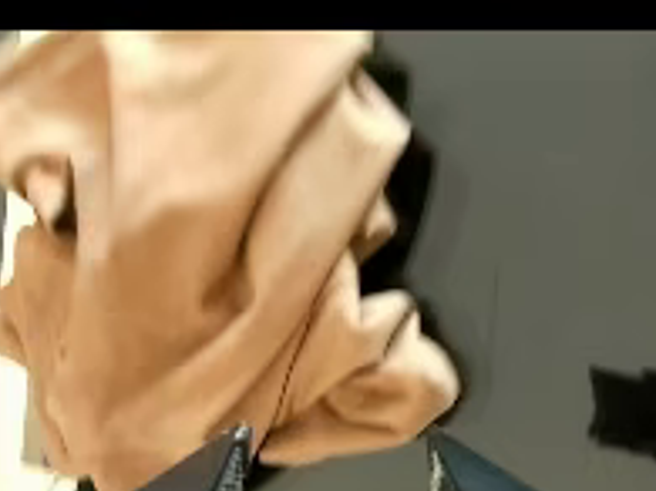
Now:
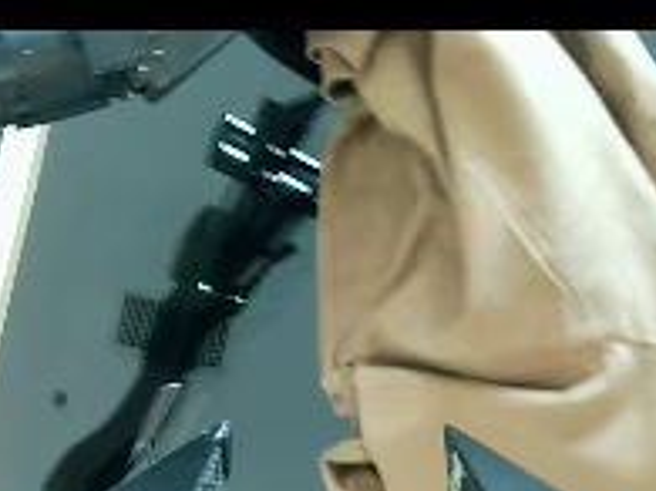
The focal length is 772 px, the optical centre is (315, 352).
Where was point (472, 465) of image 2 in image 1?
on the gripper
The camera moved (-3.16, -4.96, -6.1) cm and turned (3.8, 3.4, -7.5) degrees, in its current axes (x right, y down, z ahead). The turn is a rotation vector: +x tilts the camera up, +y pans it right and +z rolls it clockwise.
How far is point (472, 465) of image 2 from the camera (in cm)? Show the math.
Same point in image 1: it moves with the camera, so can't triangulate
Depth ≈ 14.2 cm
